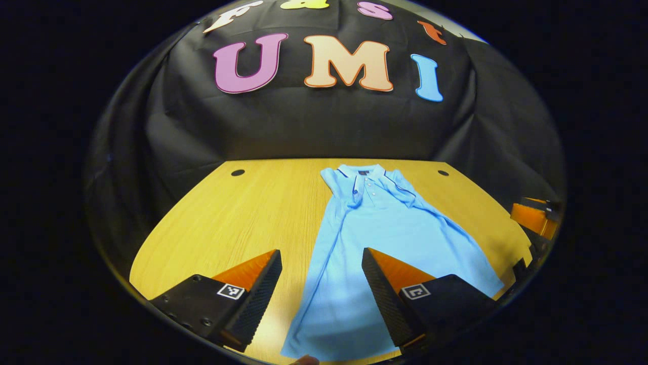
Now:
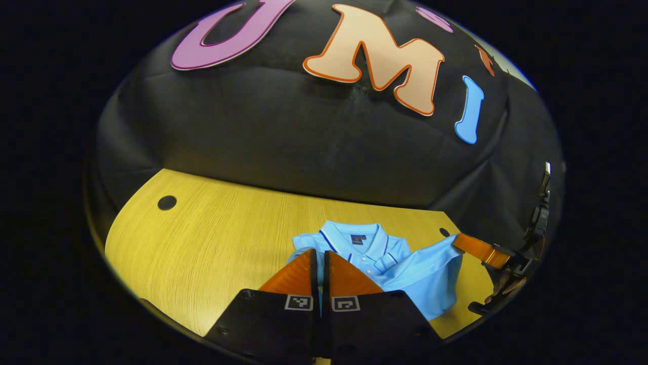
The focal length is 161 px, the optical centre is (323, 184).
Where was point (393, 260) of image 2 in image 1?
[390, 181]
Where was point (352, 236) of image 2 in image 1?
[359, 171]
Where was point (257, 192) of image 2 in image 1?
[298, 159]
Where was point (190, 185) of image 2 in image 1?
[250, 163]
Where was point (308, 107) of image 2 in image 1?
[315, 104]
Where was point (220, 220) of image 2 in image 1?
[277, 172]
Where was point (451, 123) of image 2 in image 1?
[412, 91]
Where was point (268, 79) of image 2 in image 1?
[290, 94]
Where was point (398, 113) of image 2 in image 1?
[368, 94]
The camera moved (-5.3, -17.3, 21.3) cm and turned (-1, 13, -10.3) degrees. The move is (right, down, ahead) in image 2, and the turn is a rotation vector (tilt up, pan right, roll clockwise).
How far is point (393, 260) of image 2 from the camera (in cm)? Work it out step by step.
Match in image 1: (390, 181)
Lens distortion: too large to triangulate
Depth ≈ 26.5 cm
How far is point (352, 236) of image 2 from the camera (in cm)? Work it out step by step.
Match in image 1: (359, 171)
Lens distortion: too large to triangulate
Depth ≈ 32.3 cm
